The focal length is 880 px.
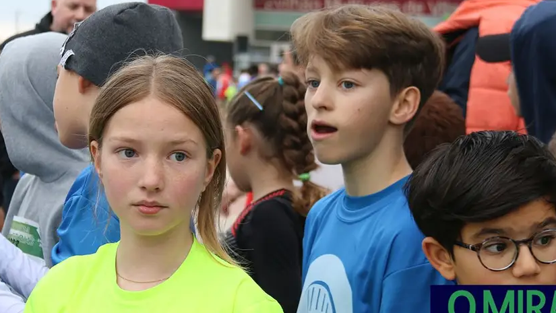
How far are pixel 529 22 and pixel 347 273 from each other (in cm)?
162

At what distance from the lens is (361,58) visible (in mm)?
2235

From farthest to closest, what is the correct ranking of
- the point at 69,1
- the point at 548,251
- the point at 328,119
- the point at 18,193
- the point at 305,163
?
the point at 69,1, the point at 305,163, the point at 18,193, the point at 328,119, the point at 548,251

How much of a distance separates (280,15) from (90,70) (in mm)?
38045

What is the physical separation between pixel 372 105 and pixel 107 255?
0.78 m

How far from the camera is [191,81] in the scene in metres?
1.92

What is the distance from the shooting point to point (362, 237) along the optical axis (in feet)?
7.13

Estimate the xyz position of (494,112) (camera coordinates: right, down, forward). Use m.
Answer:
(0.89, -0.18, 3.62)

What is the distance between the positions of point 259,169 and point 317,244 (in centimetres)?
110

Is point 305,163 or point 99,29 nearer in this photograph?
point 99,29

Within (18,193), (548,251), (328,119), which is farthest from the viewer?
(18,193)

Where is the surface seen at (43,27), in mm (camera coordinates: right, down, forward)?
(-1476, -815, 5476)

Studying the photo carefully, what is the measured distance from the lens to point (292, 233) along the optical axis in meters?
3.17

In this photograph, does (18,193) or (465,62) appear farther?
(465,62)

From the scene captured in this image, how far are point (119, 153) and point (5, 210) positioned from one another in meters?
4.74

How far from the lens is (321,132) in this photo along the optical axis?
7.38 ft

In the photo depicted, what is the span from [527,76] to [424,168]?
1.70 meters

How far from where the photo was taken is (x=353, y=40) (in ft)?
7.34

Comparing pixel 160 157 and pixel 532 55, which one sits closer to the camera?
pixel 160 157

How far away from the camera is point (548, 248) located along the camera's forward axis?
1.71 metres

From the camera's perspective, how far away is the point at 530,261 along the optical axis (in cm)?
166

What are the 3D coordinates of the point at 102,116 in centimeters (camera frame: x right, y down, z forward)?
(-38, -9, 188)

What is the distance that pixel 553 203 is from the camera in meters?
1.75
